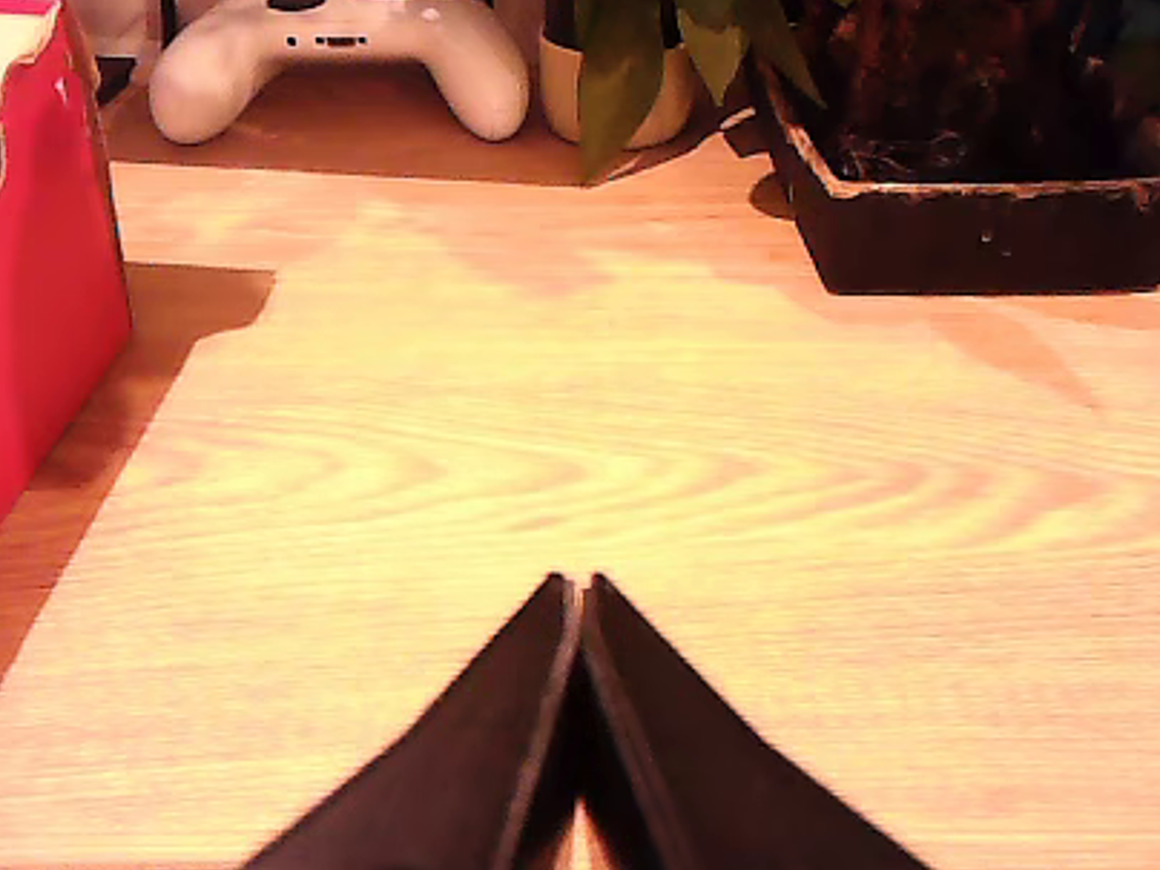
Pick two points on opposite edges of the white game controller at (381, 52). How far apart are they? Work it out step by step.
True size ≈ 15.1 cm
Edges: (161, 55), (517, 51)
Size in pixels = √((517 − 161)² + (55 − 51)²) = 356 px
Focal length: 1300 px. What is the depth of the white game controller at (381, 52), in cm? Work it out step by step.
Distance from the camera = focal length × true size / size in pixels = 1300 × 15.1 / 356 = 55.1 cm
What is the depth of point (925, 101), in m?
0.49
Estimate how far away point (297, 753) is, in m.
0.28
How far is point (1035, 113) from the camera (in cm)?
49.9
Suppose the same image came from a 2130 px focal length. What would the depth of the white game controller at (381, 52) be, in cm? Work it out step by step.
Distance from the camera = focal length × true size / size in pixels = 2130 × 15.1 / 356 = 90.3 cm
